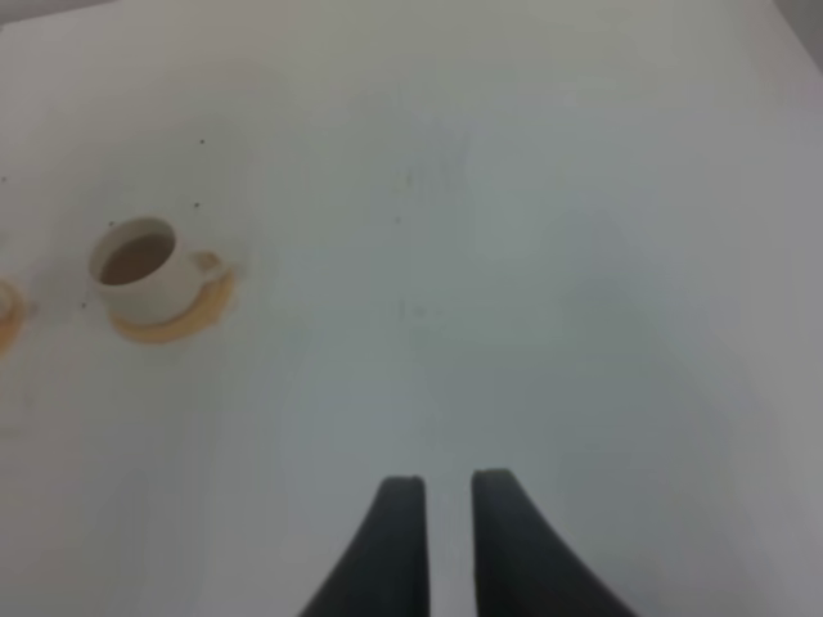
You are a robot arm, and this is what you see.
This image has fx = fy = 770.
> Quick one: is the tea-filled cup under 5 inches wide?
Yes
